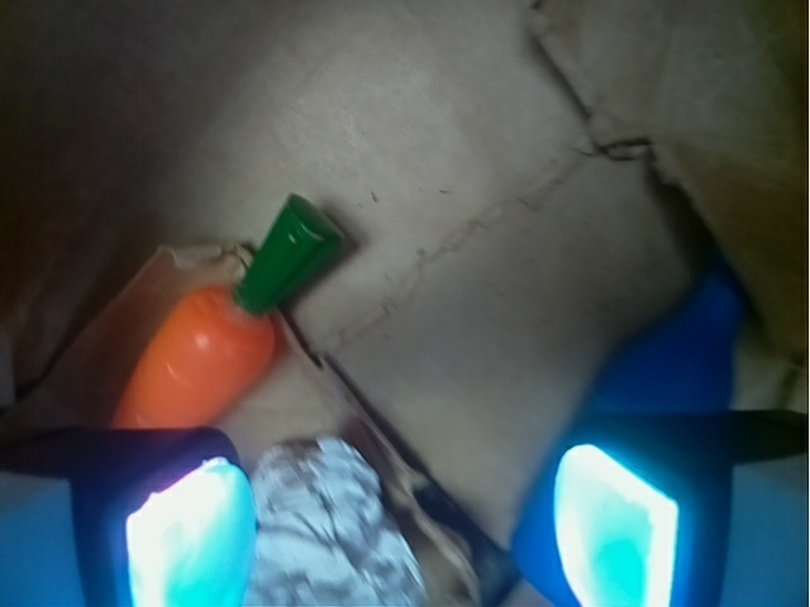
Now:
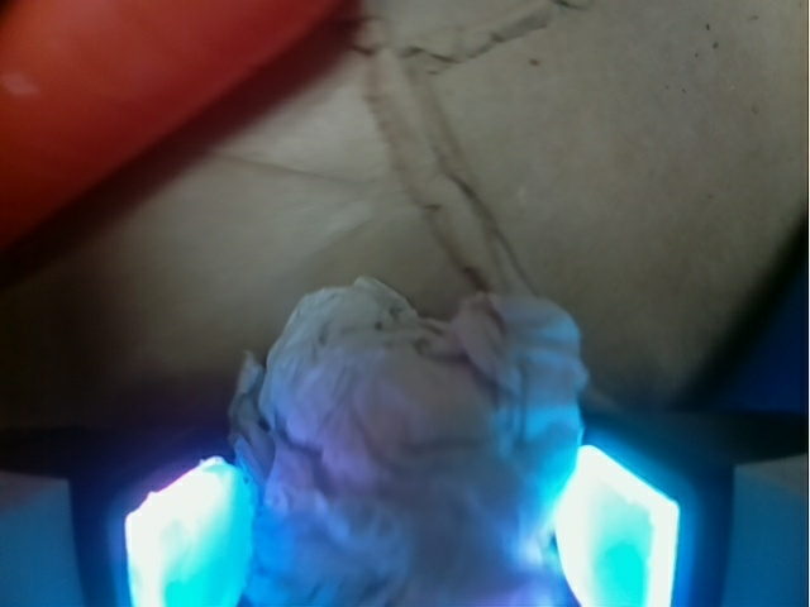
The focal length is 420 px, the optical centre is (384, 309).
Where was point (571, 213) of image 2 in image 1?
[427, 405]
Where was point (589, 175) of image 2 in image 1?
[433, 384]
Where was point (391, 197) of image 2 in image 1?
[327, 414]
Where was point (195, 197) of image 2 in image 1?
[235, 424]
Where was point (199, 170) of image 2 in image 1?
[235, 412]
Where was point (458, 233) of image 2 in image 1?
[366, 426]
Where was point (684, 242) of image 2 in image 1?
[505, 408]
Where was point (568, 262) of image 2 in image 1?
[433, 430]
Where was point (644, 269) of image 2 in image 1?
[482, 427]
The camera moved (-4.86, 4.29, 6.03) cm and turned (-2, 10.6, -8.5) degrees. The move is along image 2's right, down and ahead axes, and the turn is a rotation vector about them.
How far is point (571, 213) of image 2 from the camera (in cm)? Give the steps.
Match in image 1: (427, 405)
Lens distortion: small
Without the rotation = (427, 405) rotated by (2, -10.6, 8.5) degrees = (336, 389)
Disparity in x = 336 - 571 = -235 px
Pixels from centre = 336 - 384 = -48 px
Depth = (focal length × move right - pixels from centre × move ahead) / disparity = (420 × (-4.86) - (-48) × 6.03) / (-235) = (-2041.2 - (-289.44)) / (-235) = -1751.76 / (-235) = 7.5 cm
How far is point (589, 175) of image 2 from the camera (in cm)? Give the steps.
Match in image 1: (433, 384)
Lens distortion: small
Without the rotation = (433, 384) rotated by (2, -10.6, 8.5) degrees = (345, 369)
Disparity in x = 345 - 589 = -244 px
Pixels from centre = 345 - 384 = -39 px
Depth = (focal length × move right - pixels from centre × move ahead) / disparity = (420 × (-4.86) - (-39) × 6.03) / (-244) = (-2041.2 - (-235.17)) / (-244) = -1806.03 / (-244) = 7.4 cm
